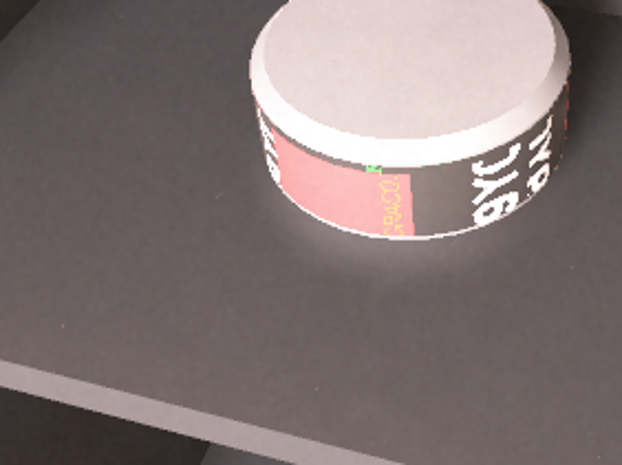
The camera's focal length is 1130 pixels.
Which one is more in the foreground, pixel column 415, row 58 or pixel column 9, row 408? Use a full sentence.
In the comparison between pixel column 415, row 58 and pixel column 9, row 408, the closer to the camera is pixel column 415, row 58.
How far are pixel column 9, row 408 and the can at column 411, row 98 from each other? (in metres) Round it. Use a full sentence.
Pixel column 9, row 408 and the can at column 411, row 98 are 0.22 m apart.
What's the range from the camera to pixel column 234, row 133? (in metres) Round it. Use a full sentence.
Along the camera's viewing axis, pixel column 234, row 133 is 0.33 m out.
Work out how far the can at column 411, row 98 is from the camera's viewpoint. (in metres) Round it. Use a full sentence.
Looking through the camera, the can at column 411, row 98 is about 0.28 m away.
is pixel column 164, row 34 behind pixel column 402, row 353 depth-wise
Yes.
